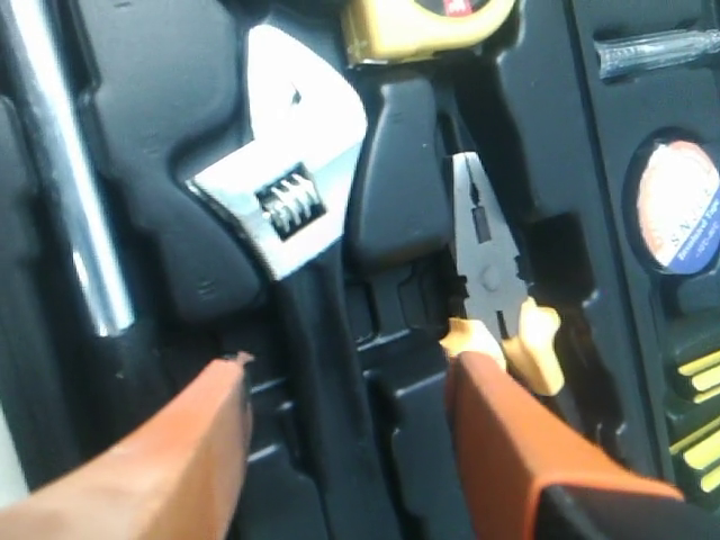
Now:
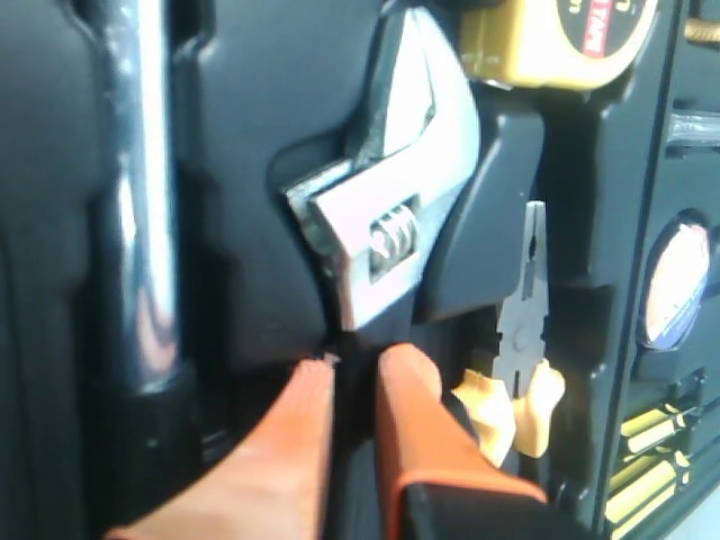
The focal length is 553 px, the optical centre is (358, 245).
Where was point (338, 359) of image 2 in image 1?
moved
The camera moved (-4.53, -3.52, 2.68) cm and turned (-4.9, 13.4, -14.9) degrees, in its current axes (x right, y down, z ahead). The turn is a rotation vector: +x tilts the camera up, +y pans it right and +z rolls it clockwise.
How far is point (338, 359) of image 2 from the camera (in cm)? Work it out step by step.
Same point in image 1: it moved, so can't triangulate
Depth ≈ 10.8 cm
